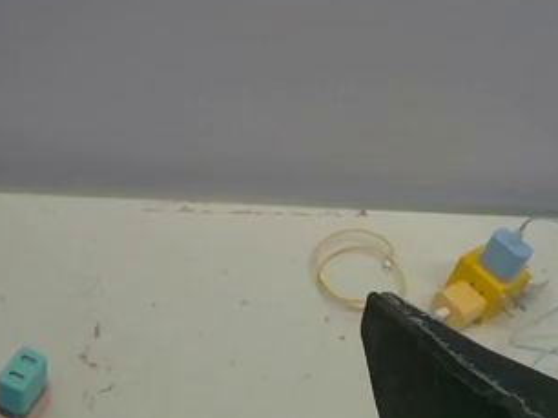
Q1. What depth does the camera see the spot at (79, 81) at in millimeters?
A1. 766

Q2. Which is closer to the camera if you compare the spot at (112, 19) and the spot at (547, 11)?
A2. spot at (112, 19)

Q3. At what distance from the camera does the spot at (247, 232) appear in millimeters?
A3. 849

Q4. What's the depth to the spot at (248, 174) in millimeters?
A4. 907

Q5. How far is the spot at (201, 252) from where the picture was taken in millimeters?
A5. 806

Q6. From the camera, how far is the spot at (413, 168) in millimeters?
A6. 961

